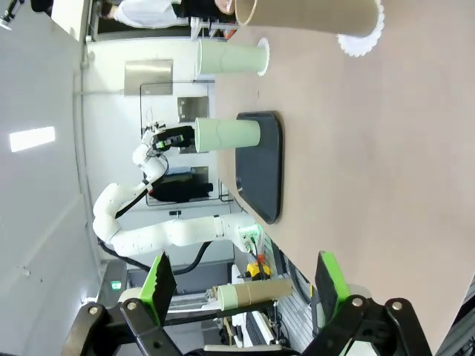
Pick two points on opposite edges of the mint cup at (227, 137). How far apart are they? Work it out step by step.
Actual span ≈ 7.2 cm
Edge pixels: (227, 119), (227, 148)
Apparent span = 148 - 119 = 29 px
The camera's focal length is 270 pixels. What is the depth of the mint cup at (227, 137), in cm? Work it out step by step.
Distance = focal length * actual span / apparent span = 270 * 7.2 / 29 = 67.0 cm
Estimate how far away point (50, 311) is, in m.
2.227
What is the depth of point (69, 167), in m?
3.406
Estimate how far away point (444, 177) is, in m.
0.205
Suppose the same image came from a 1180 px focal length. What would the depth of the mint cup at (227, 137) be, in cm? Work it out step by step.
Distance = focal length * actual span / apparent span = 1180 * 7.2 / 29 = 293.0 cm
